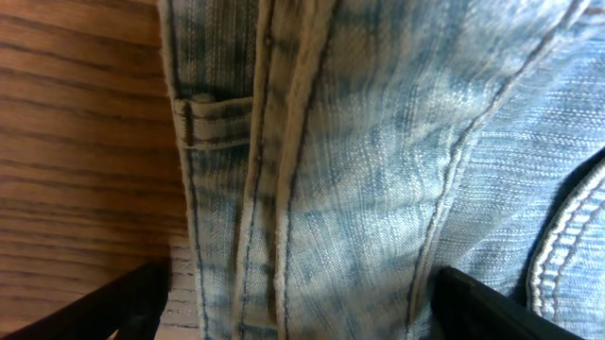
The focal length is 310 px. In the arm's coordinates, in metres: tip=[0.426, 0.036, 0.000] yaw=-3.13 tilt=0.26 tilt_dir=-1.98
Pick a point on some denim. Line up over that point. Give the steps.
Denim: at (423, 189)
Where the gripper would land: (300, 279)
Error right in the picture ≈ 0.033 m
Error up in the picture ≈ 0.031 m
Picture right, in the arm's axes = (cos(yaw), sin(yaw)) = (cos(-3.13), sin(-3.13)) = (-1.000, -0.012)
Picture up, in the arm's axes = (-sin(yaw), cos(yaw)) = (0.012, -1.000)
Move = error right × picture right + error up × picture up = 0.033 × (-1.000, -0.012) + 0.031 × (0.012, -1.000) = (-0.033, -0.031) m
Target = tip + move = (0.426, 0.036) + (-0.033, -0.031) = (0.393, 0.005) m
Length of the move = √((-0.033)² + (-0.031)²) = 0.045 m
Lined up before moving (within 0.02 m)? 0.045 ≥ 0.02, so no
